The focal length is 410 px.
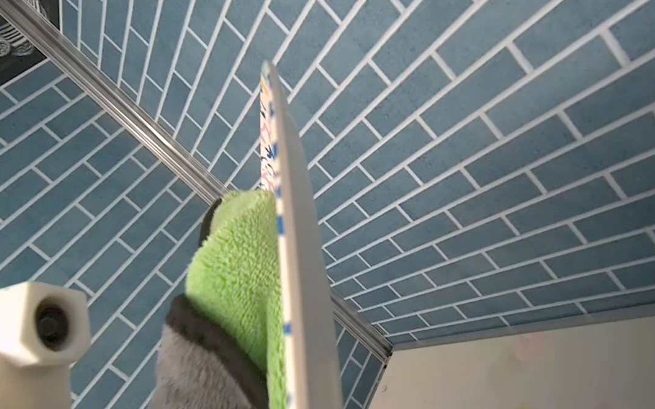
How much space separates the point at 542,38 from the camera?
389mm

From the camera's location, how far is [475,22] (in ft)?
1.341

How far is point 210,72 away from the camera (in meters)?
0.622

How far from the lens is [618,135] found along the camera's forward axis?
40.8cm

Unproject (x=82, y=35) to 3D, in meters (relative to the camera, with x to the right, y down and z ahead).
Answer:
(-0.400, -0.253, 0.704)

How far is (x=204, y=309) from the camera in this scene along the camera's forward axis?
139 mm

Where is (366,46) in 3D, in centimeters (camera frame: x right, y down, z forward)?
(4.3, -16.0, 47.8)

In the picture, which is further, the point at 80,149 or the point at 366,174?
the point at 80,149

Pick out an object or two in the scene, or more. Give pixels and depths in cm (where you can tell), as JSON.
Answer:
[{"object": "plate", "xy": [303, 317]}, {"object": "green cloth", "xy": [239, 265], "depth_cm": 13.8}]

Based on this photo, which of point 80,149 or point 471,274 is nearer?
point 471,274

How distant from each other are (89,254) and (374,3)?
1.808ft

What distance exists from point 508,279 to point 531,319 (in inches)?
3.30

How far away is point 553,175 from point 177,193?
24.13 inches

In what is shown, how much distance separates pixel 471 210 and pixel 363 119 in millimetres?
181

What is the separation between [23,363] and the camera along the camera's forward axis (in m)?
0.149

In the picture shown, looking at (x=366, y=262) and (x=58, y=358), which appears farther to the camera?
(x=366, y=262)

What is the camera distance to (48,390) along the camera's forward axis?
0.511 ft

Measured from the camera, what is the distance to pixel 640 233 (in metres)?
0.457
